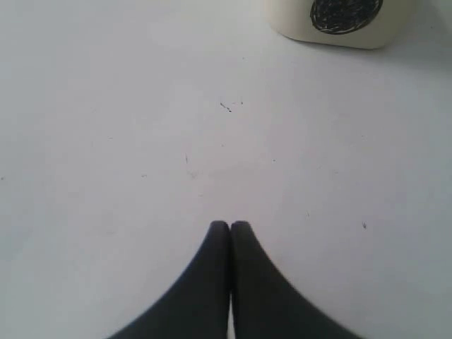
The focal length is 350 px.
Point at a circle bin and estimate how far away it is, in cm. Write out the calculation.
Location: (339, 21)
Edges: (270, 24), (404, 24)
Apparent size = 404 − 270 = 134 px
Actual size ≈ 14.1 cm
Distance = focal length × actual size / apparent size = 350 × 14.1 / 134 = 36.8 cm
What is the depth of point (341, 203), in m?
0.268
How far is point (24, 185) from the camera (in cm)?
24.5
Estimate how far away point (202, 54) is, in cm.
36.2
